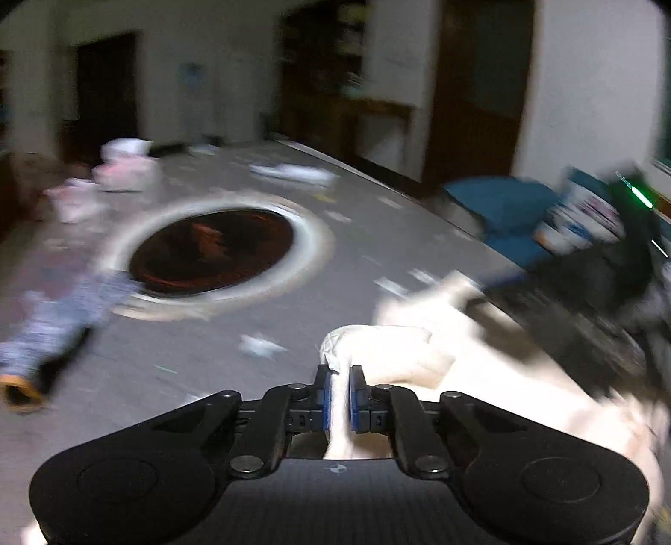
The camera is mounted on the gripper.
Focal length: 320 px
What depth would a depth sensor at the camera report for the spot at (485, 321)? Round it. Use a full sentence.
The distance from the camera to the spot at (485, 321) is 27 cm.
At what distance from the camera does the cream garment near (381, 350) appear? Round it. Tell me briefly.
The cream garment near (381, 350) sits 18 cm from the camera.
Depth estimate for the spot at (239, 95), please. Round it. Use a full sentence.
Seen from the camera, the spot at (239, 95) lies at a depth of 370 cm.
Taking depth into account, what's the distance between the spot at (175, 337) and the cream garment near (381, 350)? Round it. Use a full sentence.
The vector from the spot at (175, 337) to the cream garment near (381, 350) has a length of 17 cm.
